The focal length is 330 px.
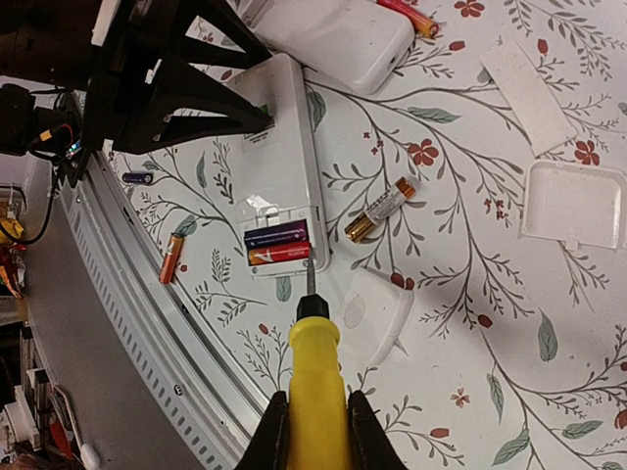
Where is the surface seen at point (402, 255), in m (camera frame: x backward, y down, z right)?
(-0.171, 0.011, 0.045)

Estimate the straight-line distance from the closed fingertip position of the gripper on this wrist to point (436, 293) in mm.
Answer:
94

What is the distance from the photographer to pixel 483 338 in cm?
15.0

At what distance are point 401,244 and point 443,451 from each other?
125 mm

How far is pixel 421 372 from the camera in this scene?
0.164 metres

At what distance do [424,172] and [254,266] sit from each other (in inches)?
4.42

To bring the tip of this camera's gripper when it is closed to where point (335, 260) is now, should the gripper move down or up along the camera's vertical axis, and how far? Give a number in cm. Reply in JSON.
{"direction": "up", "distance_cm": 3.7}

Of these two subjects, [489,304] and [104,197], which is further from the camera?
[104,197]

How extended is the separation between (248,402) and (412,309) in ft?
0.463

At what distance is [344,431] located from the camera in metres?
0.071

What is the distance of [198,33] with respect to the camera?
256 millimetres

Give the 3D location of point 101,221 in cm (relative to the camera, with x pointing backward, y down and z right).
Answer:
(-32.4, -1.3, -24.1)

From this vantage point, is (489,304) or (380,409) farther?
(380,409)

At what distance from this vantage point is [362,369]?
0.592 ft

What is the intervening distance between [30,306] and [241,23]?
0.702m

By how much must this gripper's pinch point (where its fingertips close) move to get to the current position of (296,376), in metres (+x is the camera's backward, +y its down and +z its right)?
(-0.001, -0.009, -0.007)

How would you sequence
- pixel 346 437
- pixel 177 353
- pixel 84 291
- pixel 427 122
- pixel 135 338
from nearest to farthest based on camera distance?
pixel 346 437 < pixel 427 122 < pixel 177 353 < pixel 135 338 < pixel 84 291

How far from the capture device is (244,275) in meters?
0.221

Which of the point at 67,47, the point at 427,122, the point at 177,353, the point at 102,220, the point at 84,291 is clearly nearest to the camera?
the point at 67,47

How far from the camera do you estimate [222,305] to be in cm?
23.1

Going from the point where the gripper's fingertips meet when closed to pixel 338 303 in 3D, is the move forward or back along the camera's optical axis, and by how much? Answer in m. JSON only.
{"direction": "forward", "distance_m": 0.095}

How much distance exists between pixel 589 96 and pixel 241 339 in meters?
0.260

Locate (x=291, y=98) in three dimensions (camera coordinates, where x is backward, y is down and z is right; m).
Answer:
(-0.185, -0.079, -0.014)

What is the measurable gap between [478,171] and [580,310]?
0.289 feet

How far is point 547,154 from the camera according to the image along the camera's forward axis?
5.31 inches

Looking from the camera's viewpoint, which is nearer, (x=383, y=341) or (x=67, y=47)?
(x=67, y=47)

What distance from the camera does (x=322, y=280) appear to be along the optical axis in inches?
7.61
